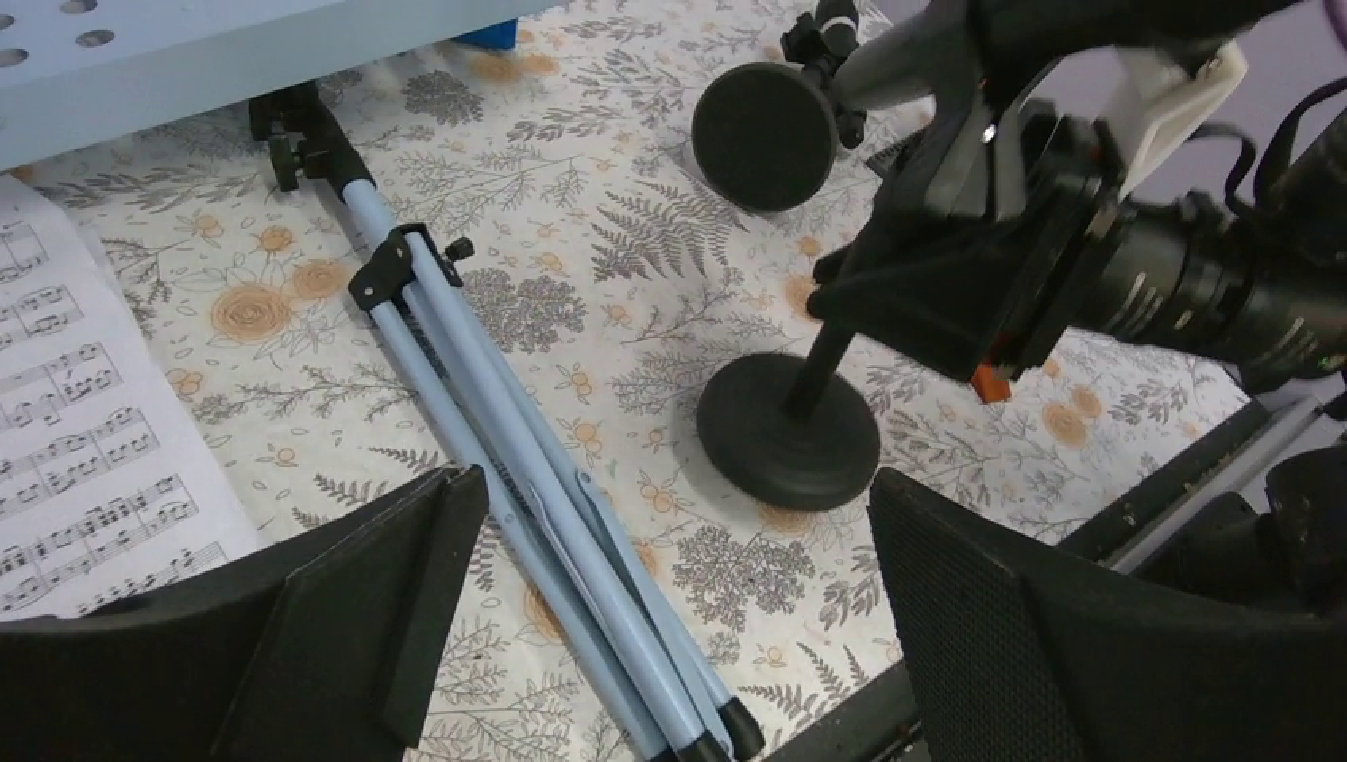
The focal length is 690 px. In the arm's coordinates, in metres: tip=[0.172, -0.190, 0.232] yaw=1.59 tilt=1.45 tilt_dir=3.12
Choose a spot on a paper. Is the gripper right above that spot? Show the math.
Paper: at (124, 519)
Where the gripper would land: (540, 665)
Offset right in the picture ≈ -0.193 m
Offset up in the picture ≈ 0.052 m
Picture right, in the arm's axes = (cos(yaw), sin(yaw)) = (cos(1.59), sin(1.59)) = (-0.019, 1.000)
Picture up, in the arm's axes = (-sin(yaw), cos(yaw)) = (-1.000, -0.019)
Move = offset right * picture right + offset up * picture up = -0.193 * (-0.019, 1.000) + 0.052 * (-1.000, -0.019) = (-0.048, -0.194) m
Target = tip + move = (0.172, -0.190) + (-0.048, -0.194) = (0.124, -0.384) m
Distance to move = sqrt((-0.048)^2 + (-0.194)^2) = 0.200 m
Lined up (within 0.02 m)? 0.200 >= 0.02, so no
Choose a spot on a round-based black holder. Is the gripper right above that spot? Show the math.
Round-based black holder: at (764, 126)
Where the gripper would land: (540, 665)
Offset right in the picture ≈ 0.116 m
Offset up in the picture ≈ 0.365 m
Picture right, in the arm's axes = (cos(yaw), sin(yaw)) = (cos(1.59), sin(1.59)) = (-0.019, 1.000)
Picture up, in the arm's axes = (-sin(yaw), cos(yaw)) = (-1.000, -0.019)
Move = offset right * picture right + offset up * picture up = 0.116 * (-0.019, 1.000) + 0.365 * (-1.000, -0.019) = (-0.367, 0.109) m
Target = tip + move = (0.172, -0.190) + (-0.367, 0.109) = (-0.195, -0.081) m
Distance to move = sqrt((-0.367)^2 + 0.109^2) = 0.383 m
Lined up (within 0.02 m)? 0.383 >= 0.02, so no
